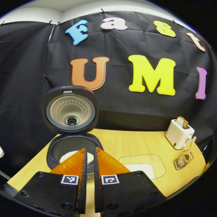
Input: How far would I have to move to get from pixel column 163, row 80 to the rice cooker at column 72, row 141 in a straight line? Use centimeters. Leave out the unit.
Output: 65.1
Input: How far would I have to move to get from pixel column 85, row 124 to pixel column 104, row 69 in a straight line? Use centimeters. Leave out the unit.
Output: 46.4
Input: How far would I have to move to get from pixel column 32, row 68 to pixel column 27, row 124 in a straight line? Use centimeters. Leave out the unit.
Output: 57.5
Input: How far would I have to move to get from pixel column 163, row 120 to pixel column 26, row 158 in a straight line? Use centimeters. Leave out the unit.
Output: 132.8
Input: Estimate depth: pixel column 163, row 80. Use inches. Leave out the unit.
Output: 20.5
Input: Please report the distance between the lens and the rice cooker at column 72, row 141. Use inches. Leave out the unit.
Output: 14.6
